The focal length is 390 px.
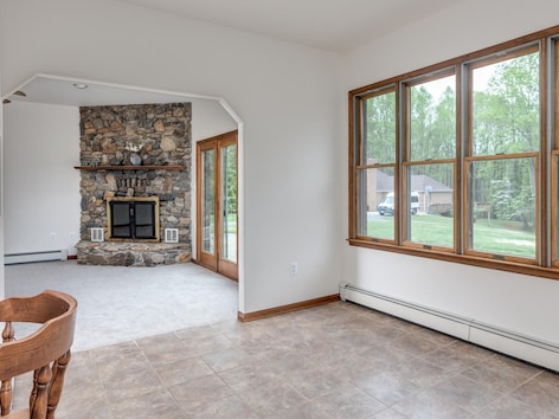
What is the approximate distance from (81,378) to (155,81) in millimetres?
2386

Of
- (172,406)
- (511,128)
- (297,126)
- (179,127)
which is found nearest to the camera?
(172,406)

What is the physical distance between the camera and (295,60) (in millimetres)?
4227

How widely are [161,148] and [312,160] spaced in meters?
4.10

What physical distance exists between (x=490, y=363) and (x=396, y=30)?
3.14 meters

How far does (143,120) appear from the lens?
756cm

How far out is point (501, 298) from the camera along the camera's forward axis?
302 cm

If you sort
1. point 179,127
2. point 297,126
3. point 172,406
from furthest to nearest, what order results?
point 179,127 > point 297,126 > point 172,406

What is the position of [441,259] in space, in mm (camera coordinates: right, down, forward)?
(1478, 457, 3491)

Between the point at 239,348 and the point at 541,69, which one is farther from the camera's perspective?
the point at 239,348

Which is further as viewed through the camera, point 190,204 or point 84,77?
point 190,204

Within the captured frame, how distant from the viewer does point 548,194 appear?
8.88 feet

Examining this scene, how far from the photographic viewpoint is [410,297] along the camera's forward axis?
3.80 m

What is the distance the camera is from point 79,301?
16.4 ft

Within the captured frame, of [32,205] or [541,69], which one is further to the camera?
[32,205]

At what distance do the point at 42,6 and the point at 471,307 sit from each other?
4150 mm

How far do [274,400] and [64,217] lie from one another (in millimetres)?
6649

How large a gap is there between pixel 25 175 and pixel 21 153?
410mm

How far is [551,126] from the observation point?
2674mm

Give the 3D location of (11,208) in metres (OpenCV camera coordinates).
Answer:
(-4.77, -0.03, 7.35)

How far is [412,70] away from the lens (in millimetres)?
3672

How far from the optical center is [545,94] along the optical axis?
106 inches

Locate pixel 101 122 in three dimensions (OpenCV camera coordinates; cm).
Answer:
(-341, -169, 772)
